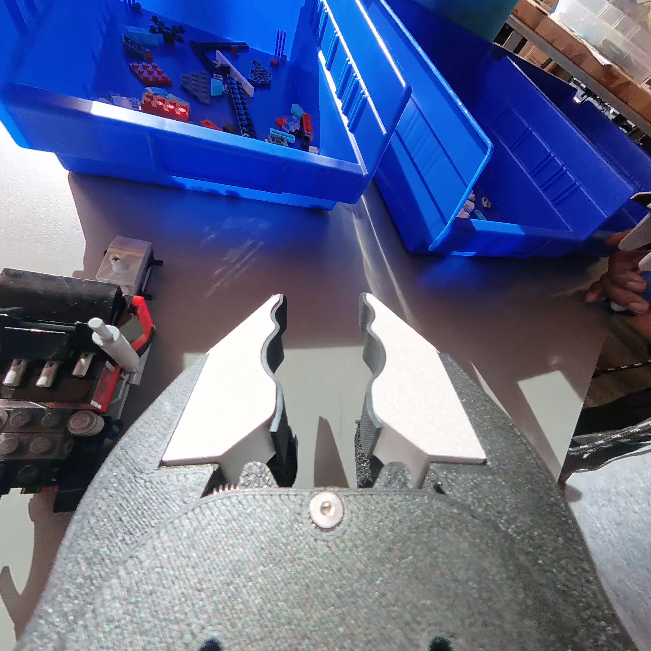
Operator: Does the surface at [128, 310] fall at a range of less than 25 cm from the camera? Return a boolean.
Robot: true
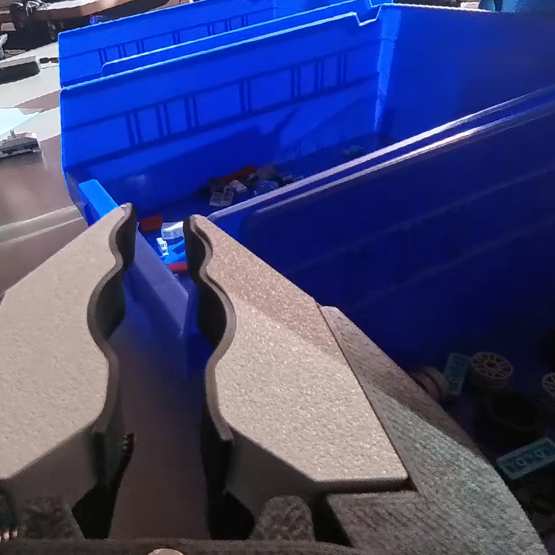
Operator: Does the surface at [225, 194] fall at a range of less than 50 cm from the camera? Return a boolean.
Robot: true
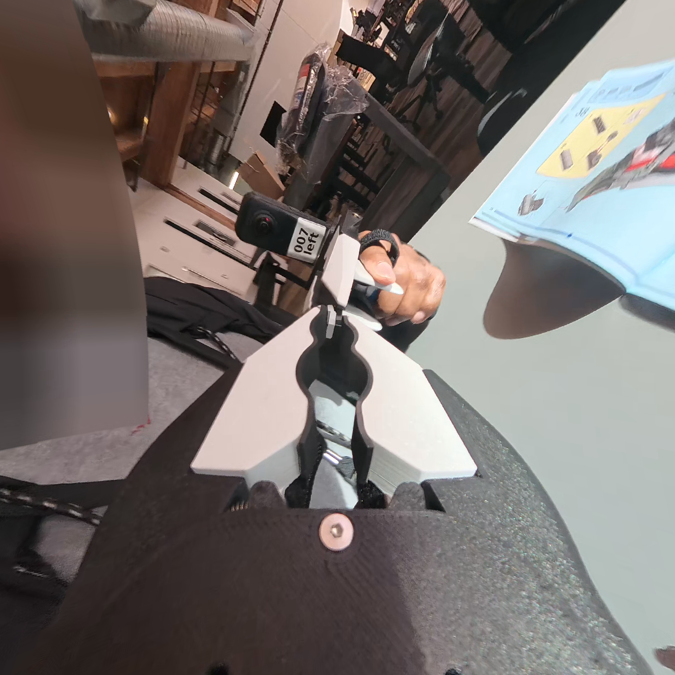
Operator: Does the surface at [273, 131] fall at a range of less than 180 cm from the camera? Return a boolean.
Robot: false
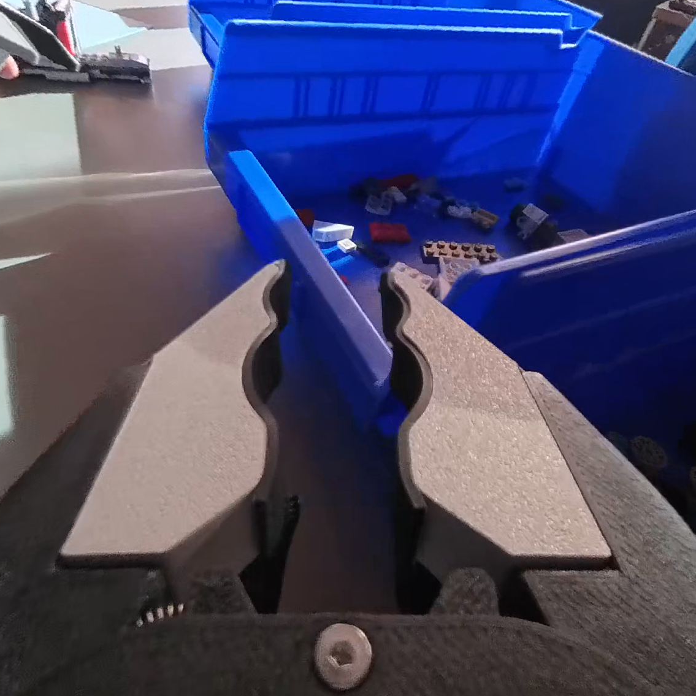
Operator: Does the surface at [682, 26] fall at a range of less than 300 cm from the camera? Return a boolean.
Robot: true
